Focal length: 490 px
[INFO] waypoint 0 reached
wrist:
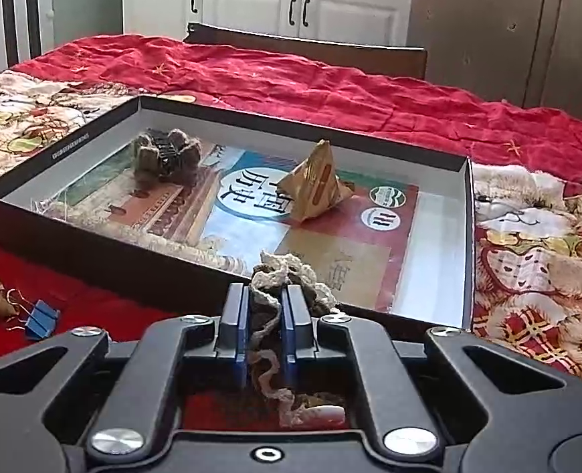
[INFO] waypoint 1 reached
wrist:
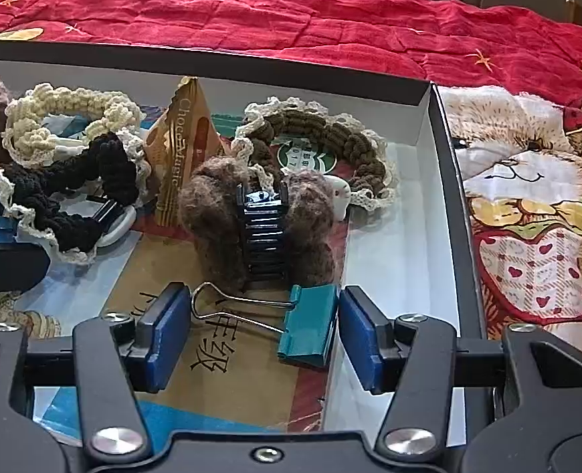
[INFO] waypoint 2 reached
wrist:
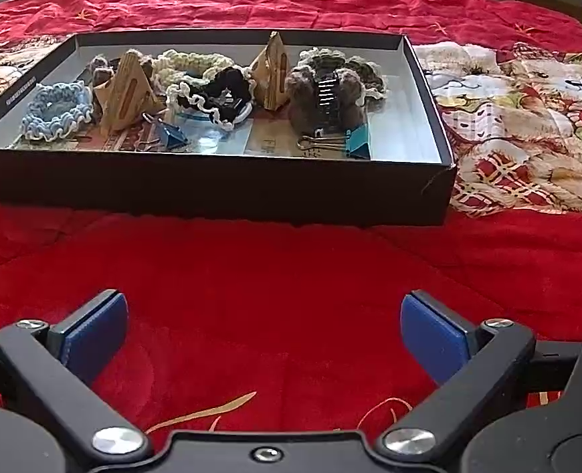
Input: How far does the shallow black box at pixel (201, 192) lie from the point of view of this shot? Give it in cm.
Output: 26.8 cm.
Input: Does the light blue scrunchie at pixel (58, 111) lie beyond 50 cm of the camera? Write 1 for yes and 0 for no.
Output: 0
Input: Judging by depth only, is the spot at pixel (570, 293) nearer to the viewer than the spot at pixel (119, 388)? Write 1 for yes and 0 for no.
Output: 0
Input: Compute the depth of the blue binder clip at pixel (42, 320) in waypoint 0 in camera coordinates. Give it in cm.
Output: 25.4 cm.
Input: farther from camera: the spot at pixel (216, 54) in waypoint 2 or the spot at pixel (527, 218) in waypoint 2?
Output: The spot at pixel (216, 54) in waypoint 2.
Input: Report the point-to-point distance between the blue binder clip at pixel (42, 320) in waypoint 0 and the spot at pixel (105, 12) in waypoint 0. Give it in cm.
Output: 224.1 cm.
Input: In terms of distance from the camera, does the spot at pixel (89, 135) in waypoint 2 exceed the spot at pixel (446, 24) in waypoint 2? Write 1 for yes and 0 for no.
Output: 0
